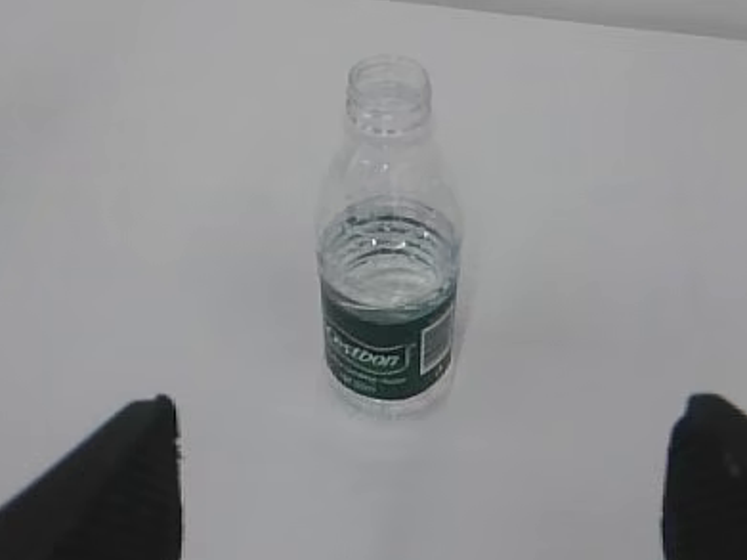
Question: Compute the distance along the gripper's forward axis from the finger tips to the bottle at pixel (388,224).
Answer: 8.6 in

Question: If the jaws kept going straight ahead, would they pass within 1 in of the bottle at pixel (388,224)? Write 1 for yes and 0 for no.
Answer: 0

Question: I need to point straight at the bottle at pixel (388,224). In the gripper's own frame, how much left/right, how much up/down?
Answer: left by 0.2 in; down by 2.7 in

